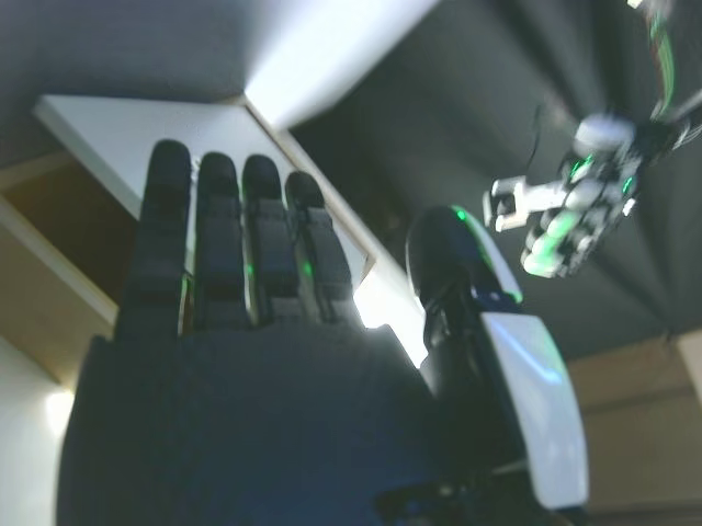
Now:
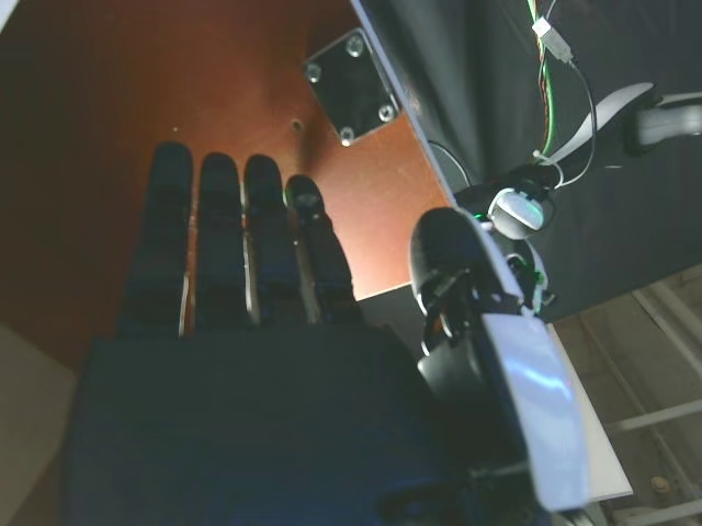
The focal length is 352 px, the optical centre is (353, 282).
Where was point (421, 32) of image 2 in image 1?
[544, 31]
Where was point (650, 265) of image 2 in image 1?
out of view
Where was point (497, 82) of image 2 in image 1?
[626, 67]
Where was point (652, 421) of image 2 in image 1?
out of view
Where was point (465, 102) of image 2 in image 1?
[591, 90]
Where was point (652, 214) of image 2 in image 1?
out of view
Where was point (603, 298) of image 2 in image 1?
out of view
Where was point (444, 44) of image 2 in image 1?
[567, 38]
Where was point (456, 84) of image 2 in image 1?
[581, 74]
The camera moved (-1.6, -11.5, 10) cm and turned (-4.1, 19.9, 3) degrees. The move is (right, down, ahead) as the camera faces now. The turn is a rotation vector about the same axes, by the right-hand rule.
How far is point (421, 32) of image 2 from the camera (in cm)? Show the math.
Same point in image 1: (544, 31)
Lens distortion: too large to triangulate
Estimated depth ≈ 66.6 cm
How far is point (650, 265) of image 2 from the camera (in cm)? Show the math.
Same point in image 1: out of view, so can't triangulate
Estimated depth ≈ 97.6 cm
